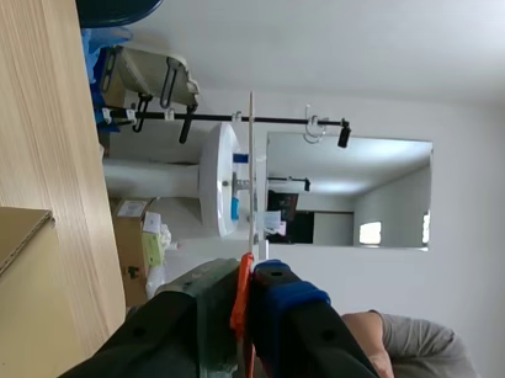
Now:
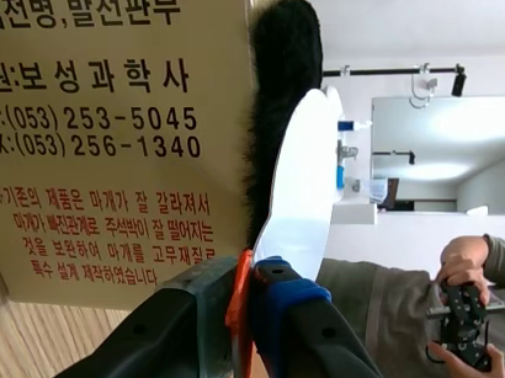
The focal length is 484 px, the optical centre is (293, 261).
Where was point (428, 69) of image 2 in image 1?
[315, 121]
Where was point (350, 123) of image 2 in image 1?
[245, 156]
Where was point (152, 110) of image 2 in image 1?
out of view
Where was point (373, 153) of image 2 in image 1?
[269, 180]
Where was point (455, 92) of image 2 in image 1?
[341, 144]
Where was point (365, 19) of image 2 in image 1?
[258, 60]
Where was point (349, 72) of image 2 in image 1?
[240, 117]
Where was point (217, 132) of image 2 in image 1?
out of view
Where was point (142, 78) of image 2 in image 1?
out of view
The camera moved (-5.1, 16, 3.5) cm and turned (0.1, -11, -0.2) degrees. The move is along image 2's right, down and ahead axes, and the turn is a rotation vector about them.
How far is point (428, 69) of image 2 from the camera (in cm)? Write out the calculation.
Match in image 1: (315, 121)
Lens distortion: small
With the camera's turn undone = (315, 121) rotated by (-0.1, 11, 0.2) degrees = (411, 118)
Shift in y = 118 − 69 = 49 px
Pixels from centre = 118 − 261 = -143 px
Depth = (focal length × move down − pixels from centre × move ahead) / shift = (484 × 16 − (-143) × 3.5) / 49 = (7744 − (-500.5)) / 49 = 8244.5 / 49 = 168.3 cm
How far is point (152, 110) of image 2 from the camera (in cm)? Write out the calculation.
Match in image 1: out of view, so can't triangulate
Estimated depth ≈ 12.7 cm
